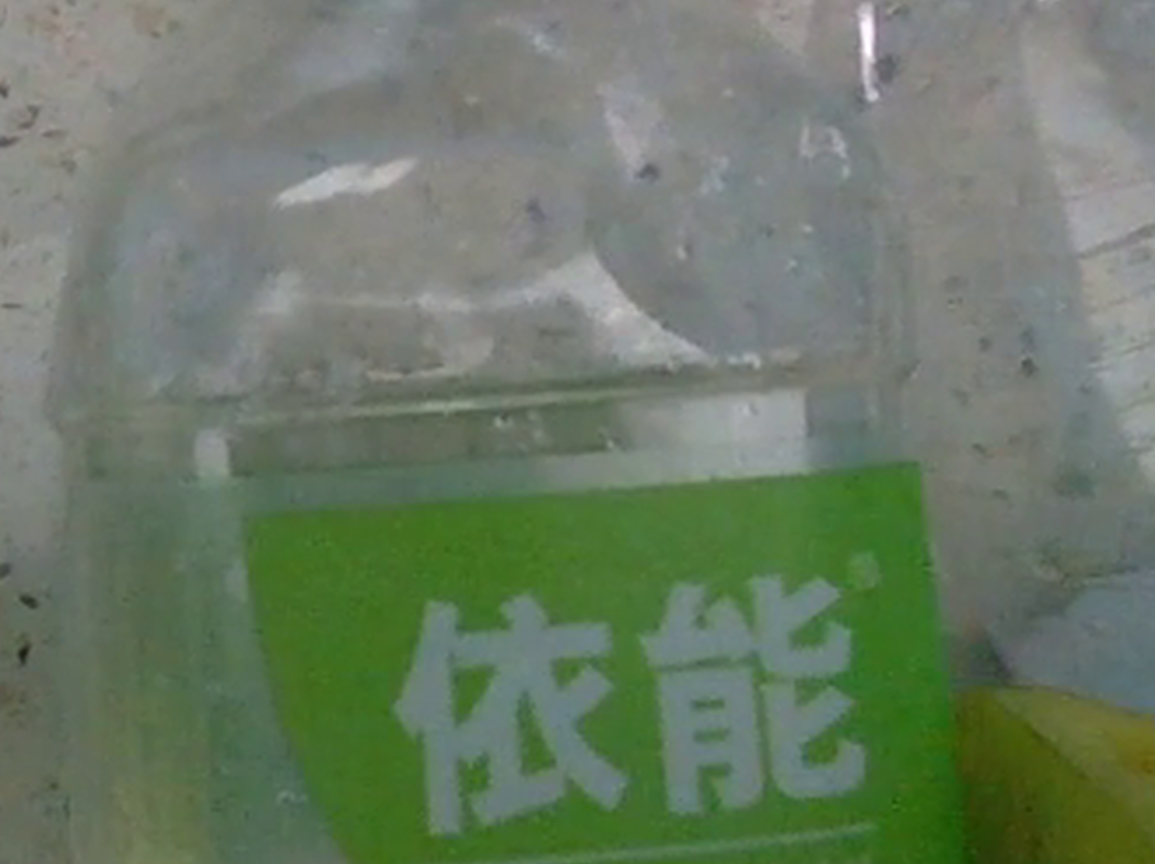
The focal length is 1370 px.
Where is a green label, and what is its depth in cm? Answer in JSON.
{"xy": [624, 739], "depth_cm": 7.4}
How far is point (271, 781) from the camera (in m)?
0.077
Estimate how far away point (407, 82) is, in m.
0.086
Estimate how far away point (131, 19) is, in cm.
13.6
